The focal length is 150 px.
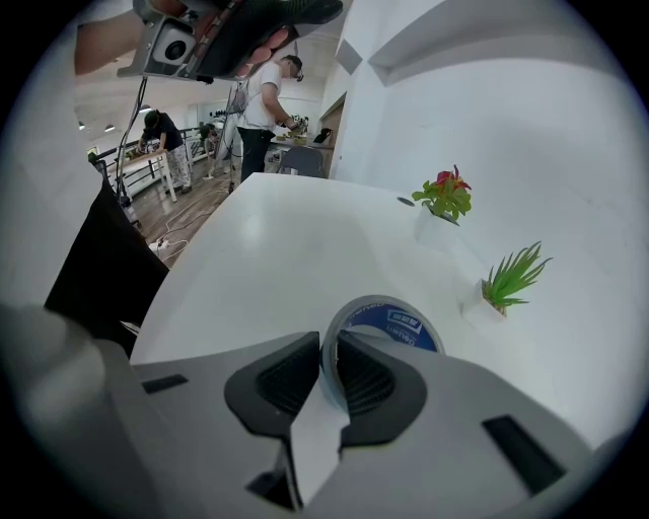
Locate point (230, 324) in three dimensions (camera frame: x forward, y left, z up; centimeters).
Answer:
(12.0, 8.7, -6.0)

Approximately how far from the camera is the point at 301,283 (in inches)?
6.65

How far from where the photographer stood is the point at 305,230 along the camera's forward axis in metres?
0.24

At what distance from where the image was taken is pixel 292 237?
0.733 feet

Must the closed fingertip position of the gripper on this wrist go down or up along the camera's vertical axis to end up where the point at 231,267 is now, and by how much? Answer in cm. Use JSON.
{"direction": "up", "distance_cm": 4.3}

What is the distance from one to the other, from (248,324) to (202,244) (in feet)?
0.46

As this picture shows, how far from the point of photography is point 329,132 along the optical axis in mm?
2170

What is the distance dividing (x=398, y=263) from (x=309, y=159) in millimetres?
1018

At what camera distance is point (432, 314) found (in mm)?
163

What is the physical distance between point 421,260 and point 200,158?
3672 mm

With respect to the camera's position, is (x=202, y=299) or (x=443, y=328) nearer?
(x=202, y=299)

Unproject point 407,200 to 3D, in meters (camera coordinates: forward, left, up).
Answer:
(0.487, -0.284, 0.206)

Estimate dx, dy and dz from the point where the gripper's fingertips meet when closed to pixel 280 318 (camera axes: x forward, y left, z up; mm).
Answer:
(29, 36, -4)

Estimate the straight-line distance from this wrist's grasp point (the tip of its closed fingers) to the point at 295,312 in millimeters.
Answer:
43

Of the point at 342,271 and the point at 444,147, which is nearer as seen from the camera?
the point at 342,271

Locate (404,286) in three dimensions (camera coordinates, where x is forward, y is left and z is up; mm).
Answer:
(191, -104, -37)

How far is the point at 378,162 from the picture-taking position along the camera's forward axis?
32.09 inches

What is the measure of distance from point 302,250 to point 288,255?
0.85 inches

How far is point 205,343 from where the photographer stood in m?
0.10

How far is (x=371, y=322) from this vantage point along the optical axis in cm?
12.4

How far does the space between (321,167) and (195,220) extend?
145.0 cm

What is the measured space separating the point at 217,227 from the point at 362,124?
1121 mm

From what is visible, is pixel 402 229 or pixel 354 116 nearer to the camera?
pixel 402 229

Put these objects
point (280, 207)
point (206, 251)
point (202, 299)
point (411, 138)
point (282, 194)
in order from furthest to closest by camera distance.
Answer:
1. point (411, 138)
2. point (282, 194)
3. point (280, 207)
4. point (206, 251)
5. point (202, 299)

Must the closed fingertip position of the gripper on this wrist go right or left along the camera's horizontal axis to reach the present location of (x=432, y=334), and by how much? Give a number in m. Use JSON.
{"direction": "right", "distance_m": 0.097}

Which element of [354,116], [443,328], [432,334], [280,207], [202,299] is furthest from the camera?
[354,116]

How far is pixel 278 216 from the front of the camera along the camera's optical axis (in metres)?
0.26
